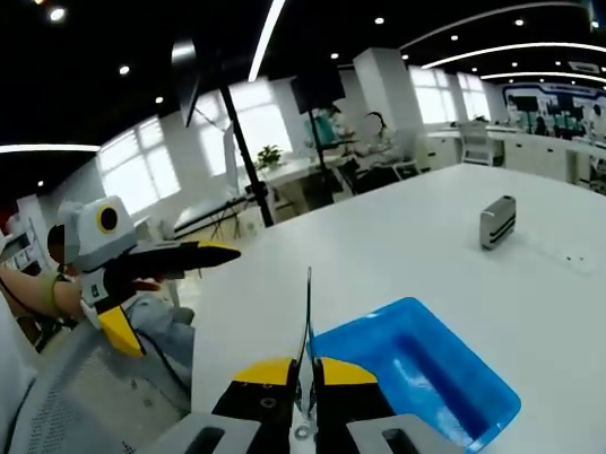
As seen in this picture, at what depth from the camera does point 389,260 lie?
0.388m

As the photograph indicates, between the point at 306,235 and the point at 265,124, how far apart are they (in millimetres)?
3938

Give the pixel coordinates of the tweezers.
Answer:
(309, 315)

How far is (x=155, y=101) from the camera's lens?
3030 mm

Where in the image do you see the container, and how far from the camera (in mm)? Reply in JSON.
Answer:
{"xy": [425, 373], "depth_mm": 175}

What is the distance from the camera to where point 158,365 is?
0.725 feet

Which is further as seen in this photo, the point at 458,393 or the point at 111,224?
the point at 111,224

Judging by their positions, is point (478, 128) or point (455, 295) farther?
point (478, 128)

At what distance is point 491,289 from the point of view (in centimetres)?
24.1

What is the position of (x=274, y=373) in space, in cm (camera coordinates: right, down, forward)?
(-1.1, 5.5, 7.8)

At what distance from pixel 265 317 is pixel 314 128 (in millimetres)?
1728

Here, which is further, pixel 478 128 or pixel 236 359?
pixel 478 128

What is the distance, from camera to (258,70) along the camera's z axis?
3.504m

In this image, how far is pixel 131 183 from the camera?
3460mm

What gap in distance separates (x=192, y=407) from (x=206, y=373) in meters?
0.055

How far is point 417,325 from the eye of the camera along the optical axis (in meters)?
0.206

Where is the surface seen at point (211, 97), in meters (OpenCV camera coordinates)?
(-1.611, -2.336, 3.591)

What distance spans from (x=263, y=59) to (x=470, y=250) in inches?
168.38

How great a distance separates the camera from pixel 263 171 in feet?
9.893
